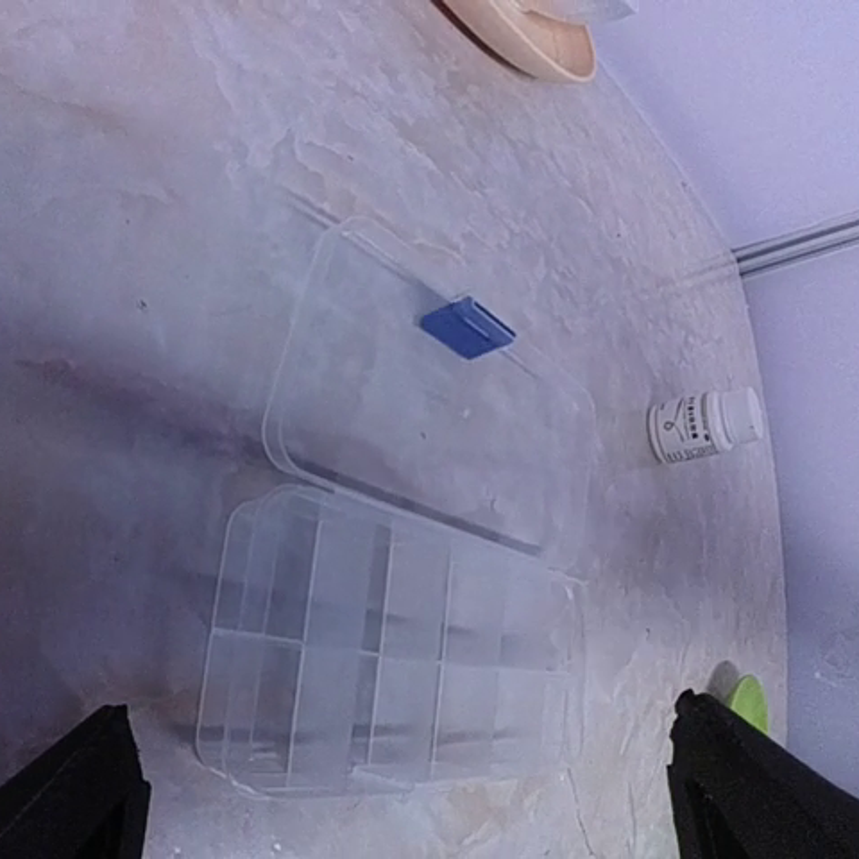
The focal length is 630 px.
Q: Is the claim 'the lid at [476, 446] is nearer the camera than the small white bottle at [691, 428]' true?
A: Yes.
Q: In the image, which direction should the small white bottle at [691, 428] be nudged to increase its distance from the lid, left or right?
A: Right.
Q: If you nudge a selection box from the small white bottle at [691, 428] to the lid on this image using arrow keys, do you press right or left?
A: Left.
